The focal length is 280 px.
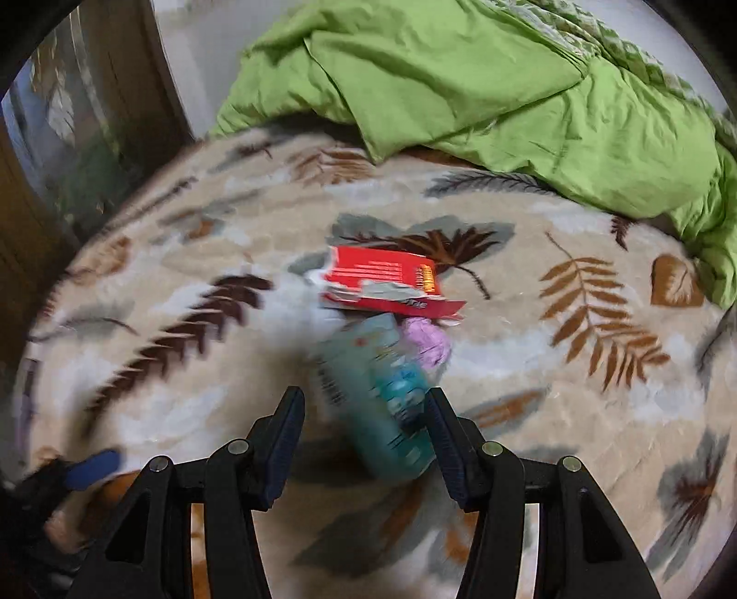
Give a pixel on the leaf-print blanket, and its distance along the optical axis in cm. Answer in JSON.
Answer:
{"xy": [530, 350], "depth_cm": 16.2}

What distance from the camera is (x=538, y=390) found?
14.6cm

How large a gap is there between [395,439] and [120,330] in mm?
272

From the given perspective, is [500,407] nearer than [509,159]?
Yes

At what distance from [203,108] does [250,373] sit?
1.071m

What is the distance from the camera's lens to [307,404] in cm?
16.0

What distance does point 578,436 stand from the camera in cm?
12.4

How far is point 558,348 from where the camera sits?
16.0 cm

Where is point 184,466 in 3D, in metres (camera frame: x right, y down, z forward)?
(-0.057, 0.047, 0.067)

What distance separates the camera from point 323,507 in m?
0.125

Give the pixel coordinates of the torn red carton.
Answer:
(387, 284)

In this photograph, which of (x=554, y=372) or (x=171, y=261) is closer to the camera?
(x=554, y=372)

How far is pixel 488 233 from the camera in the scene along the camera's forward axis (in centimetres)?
22.8

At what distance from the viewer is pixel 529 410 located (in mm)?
141

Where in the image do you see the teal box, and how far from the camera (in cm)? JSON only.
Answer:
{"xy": [385, 406], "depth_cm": 11.6}

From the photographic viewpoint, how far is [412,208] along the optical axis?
0.255 meters

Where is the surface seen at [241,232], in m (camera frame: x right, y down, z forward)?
(-0.121, -0.084, 0.254)

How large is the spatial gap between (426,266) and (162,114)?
1.039 metres

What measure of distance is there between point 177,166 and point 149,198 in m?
0.124

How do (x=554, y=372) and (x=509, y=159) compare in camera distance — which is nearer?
(x=554, y=372)
